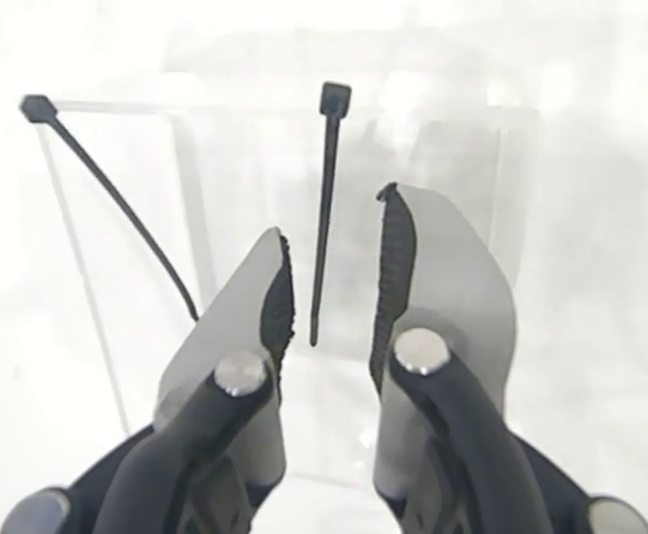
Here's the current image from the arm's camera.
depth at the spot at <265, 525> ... 22cm
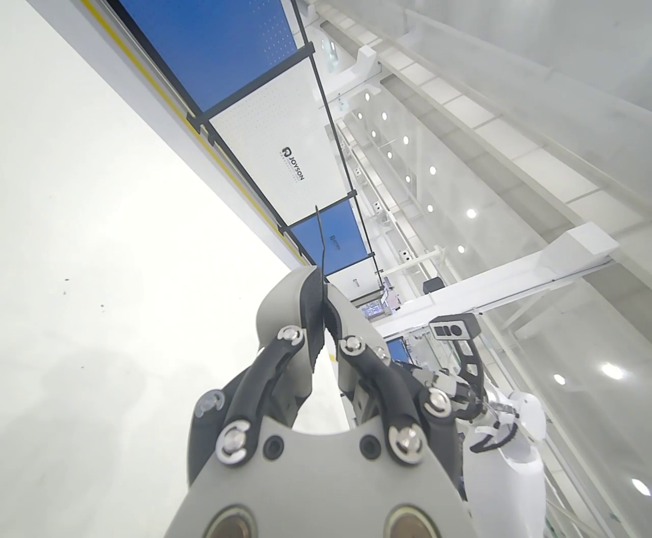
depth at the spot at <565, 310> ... 390cm
